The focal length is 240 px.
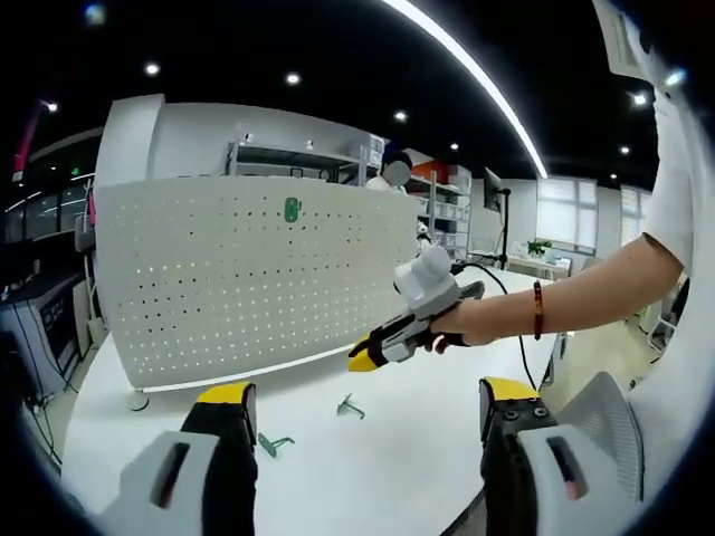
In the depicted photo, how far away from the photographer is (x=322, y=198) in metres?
0.432

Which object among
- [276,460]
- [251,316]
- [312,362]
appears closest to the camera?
[276,460]

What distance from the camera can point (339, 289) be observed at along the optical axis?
0.499 metres

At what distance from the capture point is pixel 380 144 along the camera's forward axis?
2.885m

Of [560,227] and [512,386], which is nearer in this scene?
[512,386]

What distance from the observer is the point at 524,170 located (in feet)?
14.052

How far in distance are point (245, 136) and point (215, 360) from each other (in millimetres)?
2194

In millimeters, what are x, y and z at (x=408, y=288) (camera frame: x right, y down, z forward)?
(53, 17, 274)

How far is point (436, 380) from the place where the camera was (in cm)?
42.7

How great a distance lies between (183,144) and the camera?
1770 mm

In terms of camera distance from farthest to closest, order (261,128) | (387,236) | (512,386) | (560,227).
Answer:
(560,227) > (261,128) > (387,236) > (512,386)

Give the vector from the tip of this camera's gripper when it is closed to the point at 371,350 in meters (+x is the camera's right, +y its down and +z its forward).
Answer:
(0.013, 0.049, 0.175)

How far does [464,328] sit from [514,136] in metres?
4.715

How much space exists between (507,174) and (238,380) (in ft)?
20.830

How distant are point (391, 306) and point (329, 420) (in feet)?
1.165

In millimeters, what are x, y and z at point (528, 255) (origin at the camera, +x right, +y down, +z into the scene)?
(2655, -303, 3101)

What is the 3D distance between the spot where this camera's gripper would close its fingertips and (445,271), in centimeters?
17.8

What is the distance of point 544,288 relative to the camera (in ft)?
0.722

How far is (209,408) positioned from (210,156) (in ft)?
9.610

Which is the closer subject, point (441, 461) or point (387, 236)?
point (441, 461)

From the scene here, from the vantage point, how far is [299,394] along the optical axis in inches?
14.57

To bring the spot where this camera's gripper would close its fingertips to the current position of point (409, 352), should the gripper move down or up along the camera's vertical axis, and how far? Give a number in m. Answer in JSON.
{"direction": "down", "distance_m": 0.048}

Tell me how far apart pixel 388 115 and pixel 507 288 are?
130.98 inches

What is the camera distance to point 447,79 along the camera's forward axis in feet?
6.787

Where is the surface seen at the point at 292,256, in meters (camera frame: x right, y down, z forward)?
(-0.130, -0.033, 0.419)

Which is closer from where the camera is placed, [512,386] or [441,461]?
[512,386]

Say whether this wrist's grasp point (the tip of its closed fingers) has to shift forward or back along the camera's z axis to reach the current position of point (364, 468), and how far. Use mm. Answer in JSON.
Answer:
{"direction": "forward", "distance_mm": 103}
